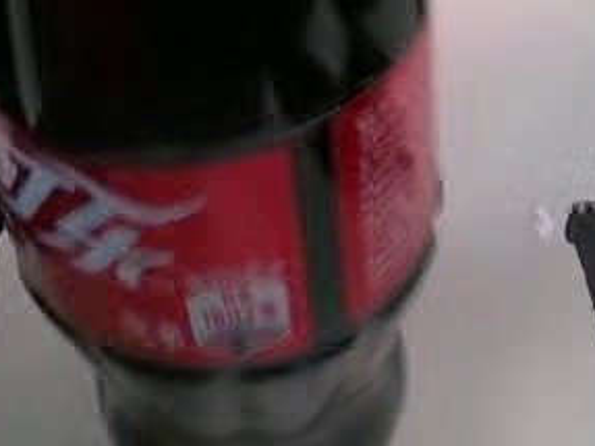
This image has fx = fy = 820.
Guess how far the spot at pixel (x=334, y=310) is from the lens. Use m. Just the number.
0.096
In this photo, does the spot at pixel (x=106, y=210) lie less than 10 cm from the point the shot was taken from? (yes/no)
yes
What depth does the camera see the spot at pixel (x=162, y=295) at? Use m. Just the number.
0.087
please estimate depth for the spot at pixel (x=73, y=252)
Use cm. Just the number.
8.6
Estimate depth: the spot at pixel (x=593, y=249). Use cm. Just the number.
10.1
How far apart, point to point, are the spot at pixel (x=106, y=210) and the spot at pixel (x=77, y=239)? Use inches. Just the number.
0.3
